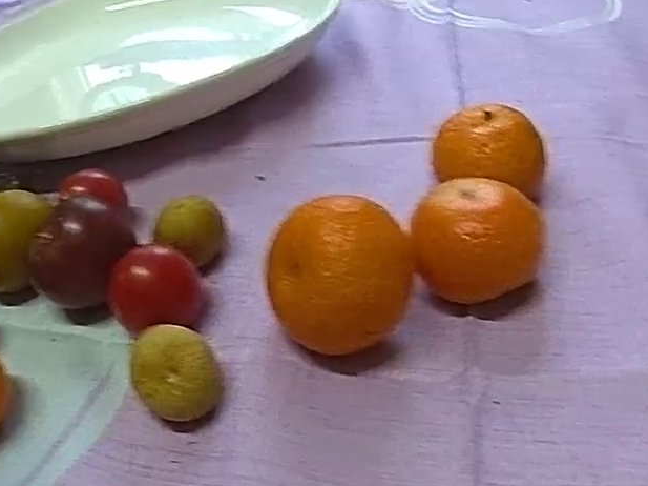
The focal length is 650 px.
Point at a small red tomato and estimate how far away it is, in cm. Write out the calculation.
Pixel: (157, 282)
Opposite edges: (108, 293), (202, 282)
Apparent span = √((202 - 108)² + (293 - 282)²) = 95 px
True span ≈ 3.0 cm
Depth = focal length × true span / apparent span = 650 × 3.0 / 95 = 20.5 cm
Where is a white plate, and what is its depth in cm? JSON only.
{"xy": [127, 59], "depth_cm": 36.4}
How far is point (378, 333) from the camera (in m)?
0.176
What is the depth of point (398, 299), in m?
0.175
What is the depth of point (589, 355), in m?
0.178
